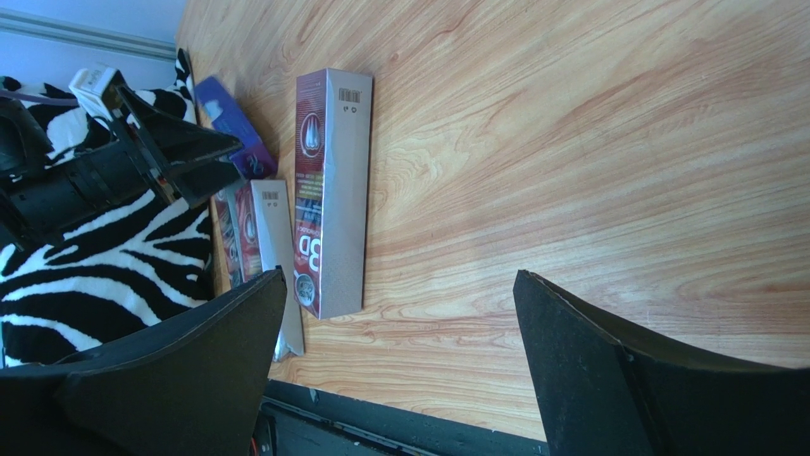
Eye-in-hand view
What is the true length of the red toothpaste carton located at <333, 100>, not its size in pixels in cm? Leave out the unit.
19.2
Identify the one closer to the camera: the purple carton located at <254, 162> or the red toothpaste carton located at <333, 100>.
red toothpaste carton
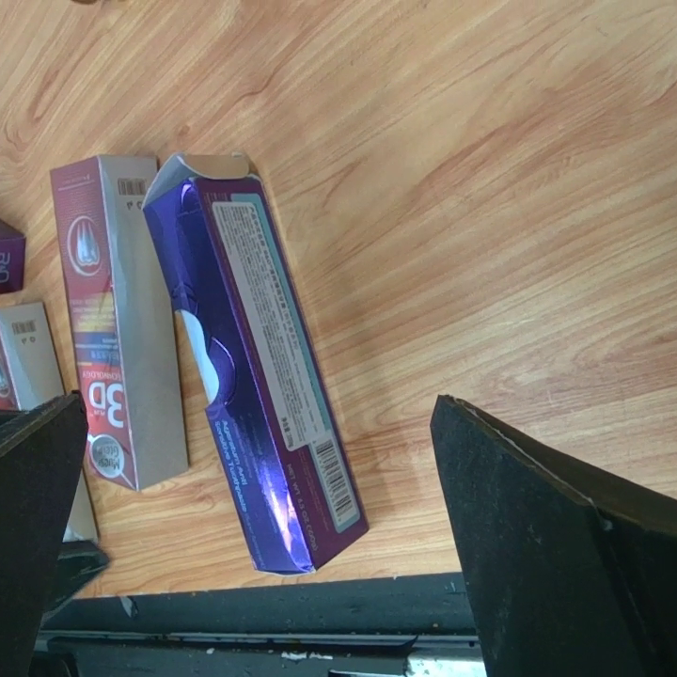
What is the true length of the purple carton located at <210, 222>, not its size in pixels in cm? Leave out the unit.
19.5
